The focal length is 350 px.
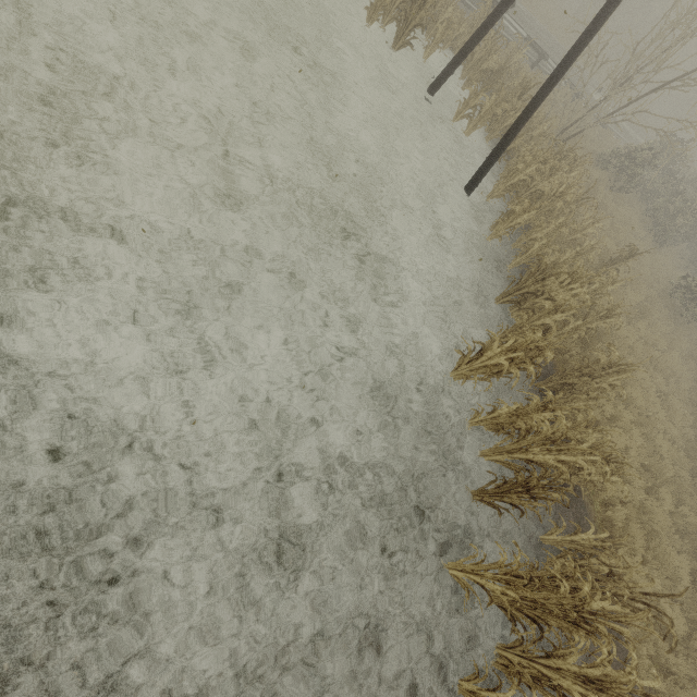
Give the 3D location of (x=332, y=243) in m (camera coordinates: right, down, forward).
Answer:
(-0.30, -1.98, 6.57)

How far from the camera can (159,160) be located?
5281mm

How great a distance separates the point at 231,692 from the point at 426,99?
551 inches

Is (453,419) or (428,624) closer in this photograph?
(428,624)

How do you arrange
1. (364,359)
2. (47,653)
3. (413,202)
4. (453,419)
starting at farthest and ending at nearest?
(413,202)
(453,419)
(364,359)
(47,653)

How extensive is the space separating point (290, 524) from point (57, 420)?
9.21ft

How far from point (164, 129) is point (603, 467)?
920cm

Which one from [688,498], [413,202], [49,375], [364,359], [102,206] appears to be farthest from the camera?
[688,498]

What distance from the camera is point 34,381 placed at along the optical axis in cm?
358

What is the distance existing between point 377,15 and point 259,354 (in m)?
11.3

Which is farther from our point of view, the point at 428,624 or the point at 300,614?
the point at 428,624

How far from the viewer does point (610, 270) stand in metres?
8.86

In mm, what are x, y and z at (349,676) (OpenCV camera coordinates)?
(6, 3887, 4125)

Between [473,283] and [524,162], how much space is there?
14.7 ft

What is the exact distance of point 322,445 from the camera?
16.4 feet

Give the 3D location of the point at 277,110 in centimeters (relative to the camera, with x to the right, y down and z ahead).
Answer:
(-146, -485, 711)

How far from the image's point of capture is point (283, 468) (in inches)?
180

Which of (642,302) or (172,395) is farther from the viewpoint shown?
(642,302)

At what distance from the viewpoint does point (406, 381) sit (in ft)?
20.6

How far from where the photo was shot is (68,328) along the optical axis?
3902mm

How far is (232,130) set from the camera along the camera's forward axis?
248 inches

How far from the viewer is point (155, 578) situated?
139 inches

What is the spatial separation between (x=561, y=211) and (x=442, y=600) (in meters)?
11.2
